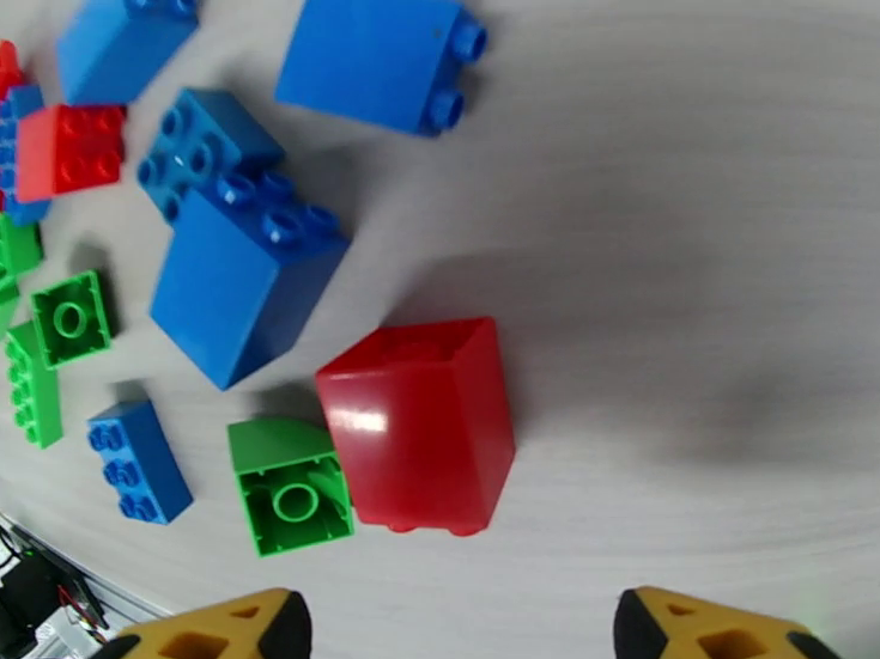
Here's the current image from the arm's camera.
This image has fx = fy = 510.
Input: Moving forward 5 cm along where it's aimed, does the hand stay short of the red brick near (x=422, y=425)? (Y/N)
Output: N
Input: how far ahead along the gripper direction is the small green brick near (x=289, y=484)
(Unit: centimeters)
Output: about 4.2 cm
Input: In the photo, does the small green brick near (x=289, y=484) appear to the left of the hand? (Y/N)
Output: Y
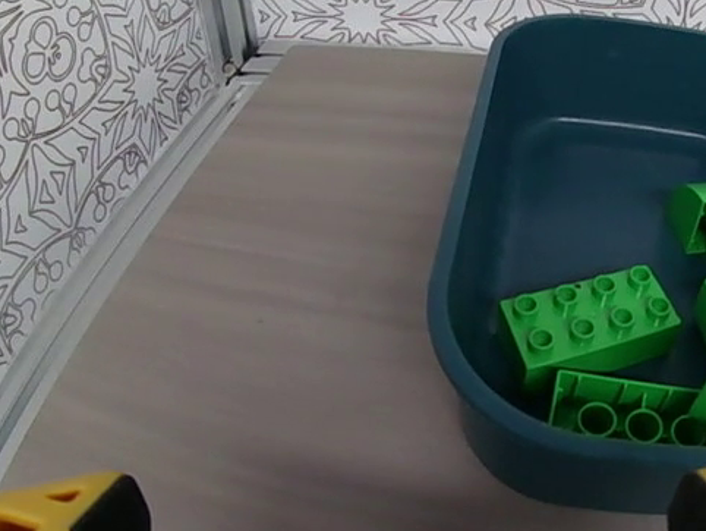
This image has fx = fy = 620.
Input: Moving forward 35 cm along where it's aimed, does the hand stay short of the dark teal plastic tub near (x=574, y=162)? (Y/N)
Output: N
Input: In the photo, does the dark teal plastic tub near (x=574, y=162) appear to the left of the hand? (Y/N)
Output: N
